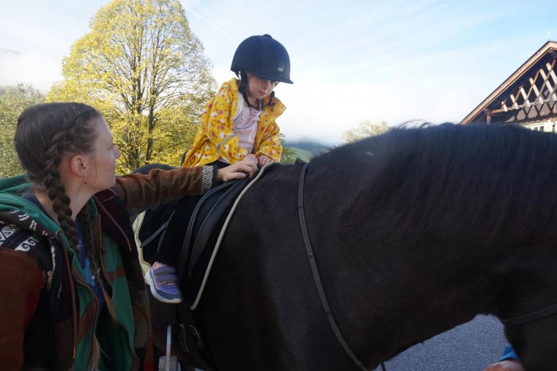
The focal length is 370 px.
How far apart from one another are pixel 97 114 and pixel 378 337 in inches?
53.9

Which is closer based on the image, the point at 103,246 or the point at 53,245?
the point at 53,245

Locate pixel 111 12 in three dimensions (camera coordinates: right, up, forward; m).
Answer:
(-6.70, 6.92, 14.78)

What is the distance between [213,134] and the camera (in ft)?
7.58

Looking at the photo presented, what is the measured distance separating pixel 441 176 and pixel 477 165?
4.5 inches

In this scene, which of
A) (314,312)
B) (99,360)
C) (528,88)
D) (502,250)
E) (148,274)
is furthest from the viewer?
(528,88)

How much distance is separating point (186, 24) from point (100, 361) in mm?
16150

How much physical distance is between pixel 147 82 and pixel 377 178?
1488 centimetres

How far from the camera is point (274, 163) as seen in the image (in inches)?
72.6

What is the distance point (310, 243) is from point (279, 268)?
0.53ft

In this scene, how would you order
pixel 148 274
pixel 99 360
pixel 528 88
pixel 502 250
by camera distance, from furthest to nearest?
pixel 528 88, pixel 148 274, pixel 99 360, pixel 502 250

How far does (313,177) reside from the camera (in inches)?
61.3

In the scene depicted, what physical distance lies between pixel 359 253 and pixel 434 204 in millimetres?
308

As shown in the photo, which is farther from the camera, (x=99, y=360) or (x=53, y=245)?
(x=99, y=360)

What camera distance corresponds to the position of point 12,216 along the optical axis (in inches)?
42.8

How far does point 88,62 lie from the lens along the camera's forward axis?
14227 millimetres

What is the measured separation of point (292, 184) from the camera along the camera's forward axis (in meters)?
1.62

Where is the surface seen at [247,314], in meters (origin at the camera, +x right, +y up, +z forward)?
(-0.13, -0.55, 1.57)

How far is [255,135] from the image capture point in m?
2.69

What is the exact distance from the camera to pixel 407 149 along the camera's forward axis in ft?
4.34

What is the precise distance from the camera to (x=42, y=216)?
3.88 ft

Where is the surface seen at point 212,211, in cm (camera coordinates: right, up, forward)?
(-31, -13, 177)

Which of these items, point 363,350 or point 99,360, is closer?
point 363,350
